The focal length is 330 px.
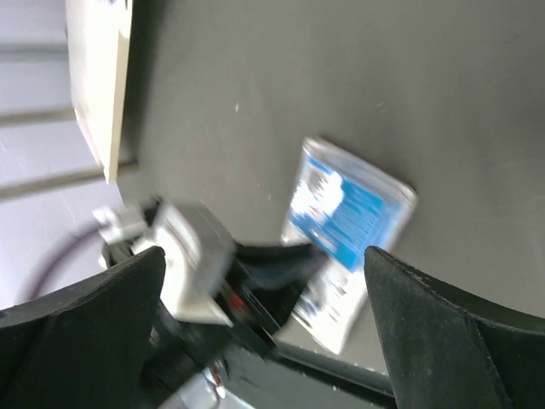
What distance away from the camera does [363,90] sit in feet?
0.824

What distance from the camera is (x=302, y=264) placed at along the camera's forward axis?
275 mm

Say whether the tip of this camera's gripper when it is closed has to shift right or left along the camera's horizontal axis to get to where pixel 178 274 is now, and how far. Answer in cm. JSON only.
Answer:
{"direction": "left", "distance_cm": 4.3}

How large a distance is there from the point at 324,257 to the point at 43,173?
0.809m

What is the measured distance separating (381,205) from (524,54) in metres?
0.118

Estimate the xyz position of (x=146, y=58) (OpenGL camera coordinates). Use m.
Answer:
(-0.194, 0.230, -0.512)

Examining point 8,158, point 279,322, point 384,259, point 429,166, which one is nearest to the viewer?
point 384,259

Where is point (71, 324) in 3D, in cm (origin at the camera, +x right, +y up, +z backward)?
(-4.8, -2.8, -7.9)

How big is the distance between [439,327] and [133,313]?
3.75 inches

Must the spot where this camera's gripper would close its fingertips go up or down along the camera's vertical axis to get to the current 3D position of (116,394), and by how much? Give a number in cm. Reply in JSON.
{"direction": "down", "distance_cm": 3.8}

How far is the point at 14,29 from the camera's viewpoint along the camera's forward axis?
2.427ft

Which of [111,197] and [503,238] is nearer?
[503,238]

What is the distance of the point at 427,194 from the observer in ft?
0.777

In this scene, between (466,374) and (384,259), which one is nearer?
(466,374)

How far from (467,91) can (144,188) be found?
62.5cm

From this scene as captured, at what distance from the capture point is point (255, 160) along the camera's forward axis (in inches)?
14.81

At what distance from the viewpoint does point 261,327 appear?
0.248m

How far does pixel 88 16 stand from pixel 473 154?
511mm

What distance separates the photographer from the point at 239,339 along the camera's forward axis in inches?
8.85

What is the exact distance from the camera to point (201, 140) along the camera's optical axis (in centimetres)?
45.6

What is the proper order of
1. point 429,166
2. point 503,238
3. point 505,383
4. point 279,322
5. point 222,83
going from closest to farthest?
point 505,383, point 503,238, point 429,166, point 279,322, point 222,83

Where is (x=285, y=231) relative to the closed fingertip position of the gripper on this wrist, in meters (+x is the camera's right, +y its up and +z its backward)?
(0.017, -0.004, -0.190)

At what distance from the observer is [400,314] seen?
10.8 cm

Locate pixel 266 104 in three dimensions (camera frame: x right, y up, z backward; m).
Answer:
(-0.005, 0.104, -0.336)

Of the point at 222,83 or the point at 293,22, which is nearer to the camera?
the point at 293,22

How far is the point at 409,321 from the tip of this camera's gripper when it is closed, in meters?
0.067

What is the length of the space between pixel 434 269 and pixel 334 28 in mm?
198
